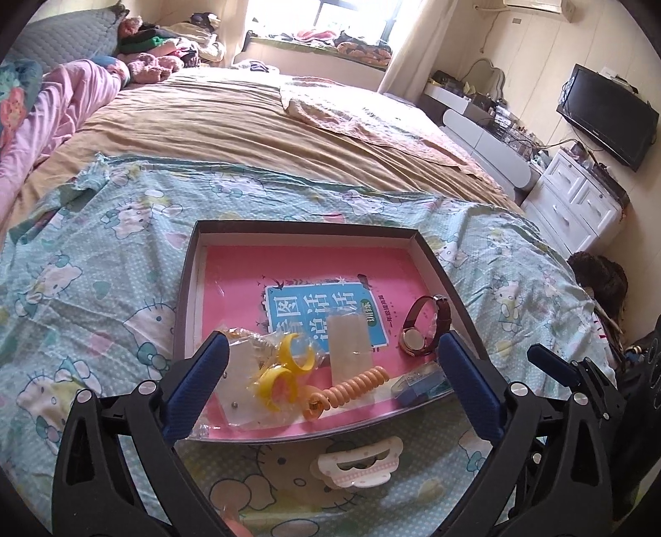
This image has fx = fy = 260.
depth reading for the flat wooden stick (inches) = not in frame
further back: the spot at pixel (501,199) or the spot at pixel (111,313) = spot at pixel (501,199)
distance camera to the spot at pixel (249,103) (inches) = 27.7
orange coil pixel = (354,386)
